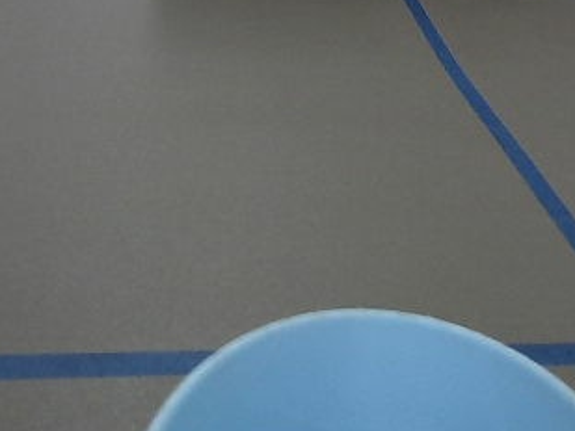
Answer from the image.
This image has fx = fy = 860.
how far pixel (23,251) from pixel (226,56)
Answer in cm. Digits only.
19.8

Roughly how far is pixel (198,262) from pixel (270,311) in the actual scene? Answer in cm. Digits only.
3.5

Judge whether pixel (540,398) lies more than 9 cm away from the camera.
yes

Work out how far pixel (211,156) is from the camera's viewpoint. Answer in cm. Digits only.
36.7

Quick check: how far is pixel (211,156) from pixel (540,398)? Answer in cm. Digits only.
23.4

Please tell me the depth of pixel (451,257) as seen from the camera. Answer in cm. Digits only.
32.0

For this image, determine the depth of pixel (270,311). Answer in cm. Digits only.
28.4

